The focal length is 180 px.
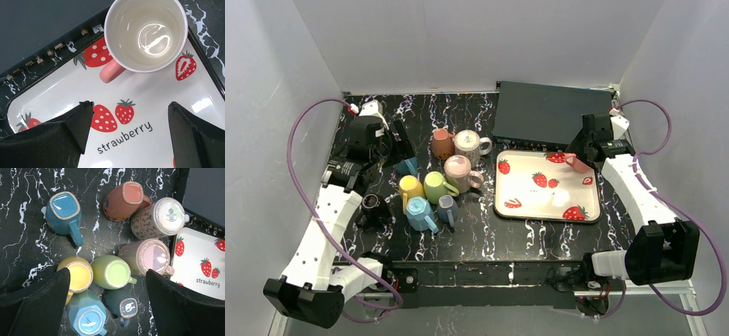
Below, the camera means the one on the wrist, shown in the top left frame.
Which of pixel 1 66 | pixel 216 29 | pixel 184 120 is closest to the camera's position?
pixel 184 120

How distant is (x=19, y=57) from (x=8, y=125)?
0.16 m

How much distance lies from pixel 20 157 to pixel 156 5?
7.30 inches

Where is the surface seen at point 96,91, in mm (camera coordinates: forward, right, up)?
(311, -25, -12)

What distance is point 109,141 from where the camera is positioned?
1.042ft

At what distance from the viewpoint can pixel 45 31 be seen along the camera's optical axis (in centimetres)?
27.8

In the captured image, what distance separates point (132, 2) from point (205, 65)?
0.471 ft

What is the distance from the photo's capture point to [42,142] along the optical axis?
0.08m

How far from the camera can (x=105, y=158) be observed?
1.065ft

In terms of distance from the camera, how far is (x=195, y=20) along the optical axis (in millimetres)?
248

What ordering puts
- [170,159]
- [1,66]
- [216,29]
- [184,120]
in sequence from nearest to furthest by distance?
[184,120] < [216,29] < [170,159] < [1,66]

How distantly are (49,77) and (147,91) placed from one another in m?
0.17

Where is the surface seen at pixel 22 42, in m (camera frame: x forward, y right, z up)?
(0.292, -0.133, 0.063)

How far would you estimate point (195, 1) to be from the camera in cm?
24.5

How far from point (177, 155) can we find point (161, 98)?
0.570 ft

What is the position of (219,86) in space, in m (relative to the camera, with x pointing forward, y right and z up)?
(0.247, 0.156, -0.004)

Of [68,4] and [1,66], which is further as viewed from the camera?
[1,66]

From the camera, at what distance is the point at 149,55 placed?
270 millimetres

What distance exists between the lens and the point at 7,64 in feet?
1.01

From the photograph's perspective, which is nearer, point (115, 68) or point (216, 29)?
point (115, 68)

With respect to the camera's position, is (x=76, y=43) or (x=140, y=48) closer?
(x=140, y=48)

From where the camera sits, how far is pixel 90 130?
0.33m

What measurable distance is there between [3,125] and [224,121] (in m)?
0.41
